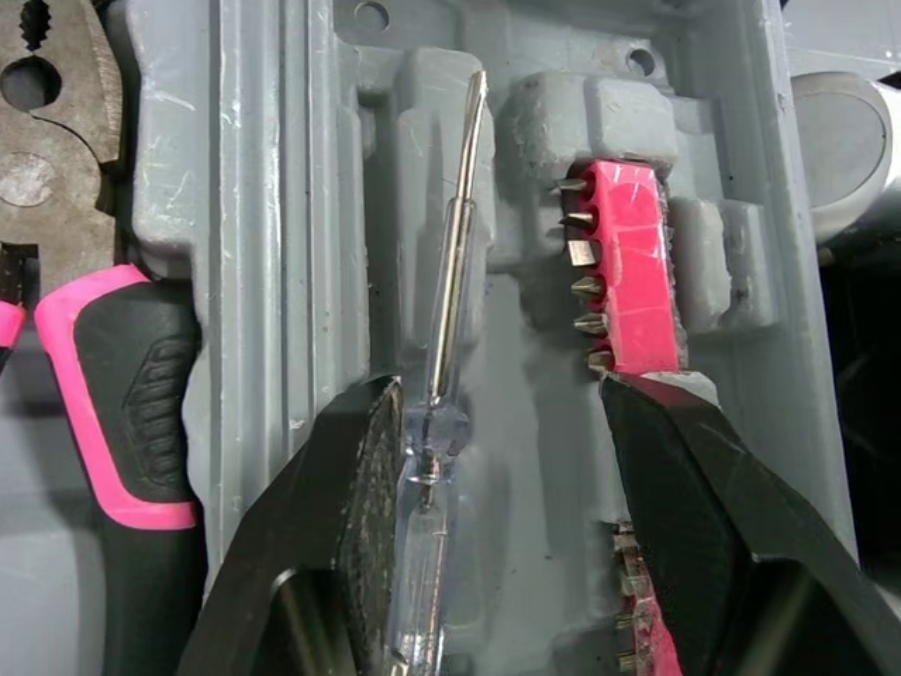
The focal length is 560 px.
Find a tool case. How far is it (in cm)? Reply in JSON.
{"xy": [296, 133], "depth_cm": 10.0}
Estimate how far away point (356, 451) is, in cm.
8.7
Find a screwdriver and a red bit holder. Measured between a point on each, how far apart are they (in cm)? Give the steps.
Screwdriver: pixel (437, 421), depth ~ 11.3 cm
Red bit holder: pixel (621, 197), depth ~ 11.6 cm
Difference across the image ~ 6.0 cm
Depth difference = 11.6 - 11.3 = 0.3 cm
Straight-line distance = sqrt(difference across the image**2 + depth difference**2) = sqrt(6.0**2 + 0.3**2) = 6.0 cm
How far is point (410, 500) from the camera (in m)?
0.110
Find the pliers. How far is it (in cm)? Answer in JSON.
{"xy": [117, 331], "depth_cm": 8.6}
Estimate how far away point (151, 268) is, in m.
0.094
